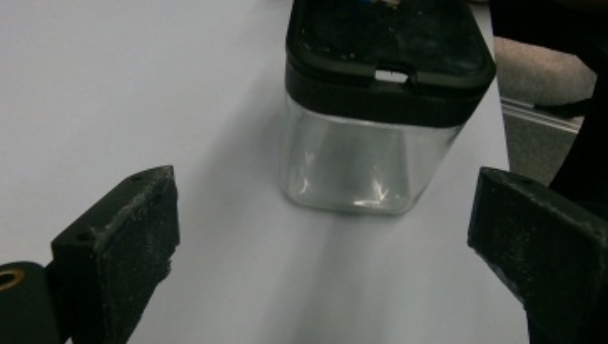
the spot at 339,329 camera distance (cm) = 15.3
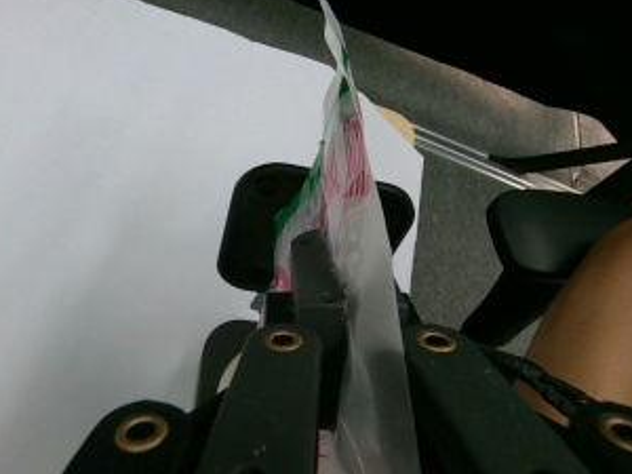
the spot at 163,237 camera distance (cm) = 31.4
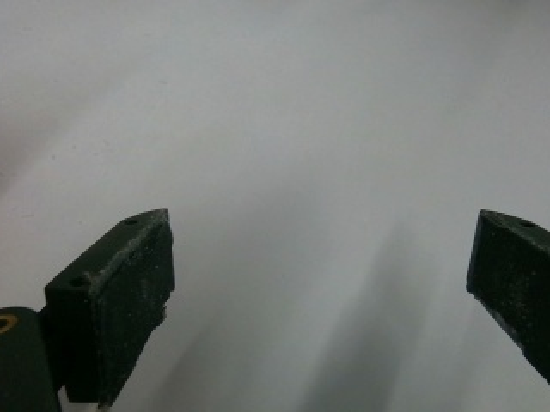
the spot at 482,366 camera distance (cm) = 12.1
